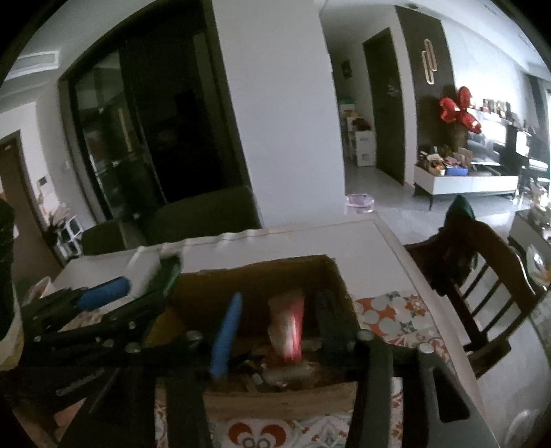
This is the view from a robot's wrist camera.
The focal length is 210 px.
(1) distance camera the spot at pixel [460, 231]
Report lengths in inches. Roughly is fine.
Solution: 16in
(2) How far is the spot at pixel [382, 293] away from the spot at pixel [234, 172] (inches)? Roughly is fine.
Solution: 51in
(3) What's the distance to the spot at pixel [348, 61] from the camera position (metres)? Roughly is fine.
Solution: 2.65m
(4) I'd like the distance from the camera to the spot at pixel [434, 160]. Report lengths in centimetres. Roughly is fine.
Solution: 160cm
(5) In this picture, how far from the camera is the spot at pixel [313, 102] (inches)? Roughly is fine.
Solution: 41in
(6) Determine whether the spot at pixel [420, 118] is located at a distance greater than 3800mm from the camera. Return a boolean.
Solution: false
